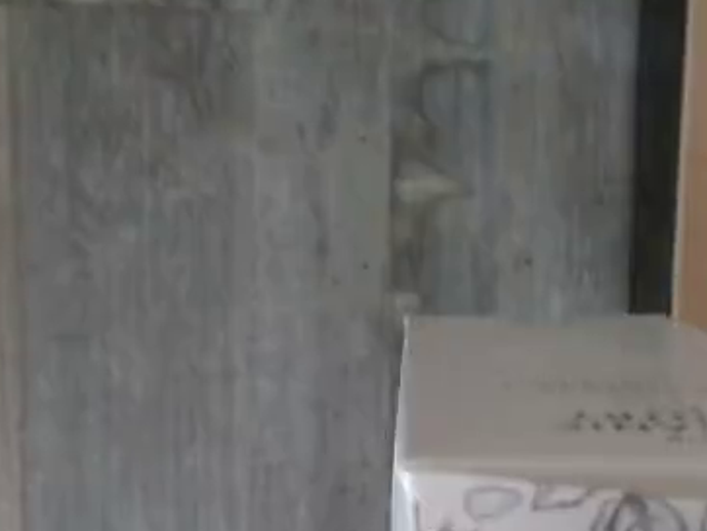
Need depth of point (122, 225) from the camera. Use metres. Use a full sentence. From the lens, point (122, 225) is about 0.45 m away.
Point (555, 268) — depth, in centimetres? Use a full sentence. In this image, the depth of point (555, 268) is roughly 46 cm.
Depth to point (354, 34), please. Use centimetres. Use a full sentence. The distance from the camera to point (354, 34) is 45 cm.
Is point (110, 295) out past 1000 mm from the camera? no
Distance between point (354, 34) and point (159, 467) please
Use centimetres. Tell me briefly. Straight-line distance, point (354, 34) to point (159, 467): 18 cm.
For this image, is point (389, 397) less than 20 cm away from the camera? no
